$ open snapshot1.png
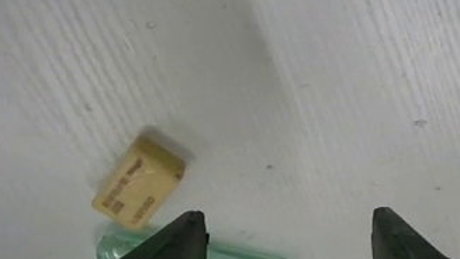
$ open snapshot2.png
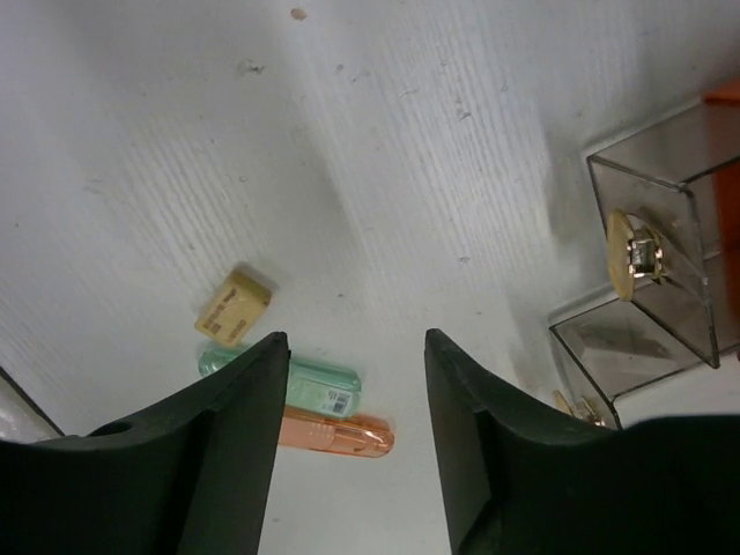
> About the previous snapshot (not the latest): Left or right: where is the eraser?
Left.
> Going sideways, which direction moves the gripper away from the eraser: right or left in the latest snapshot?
Right.
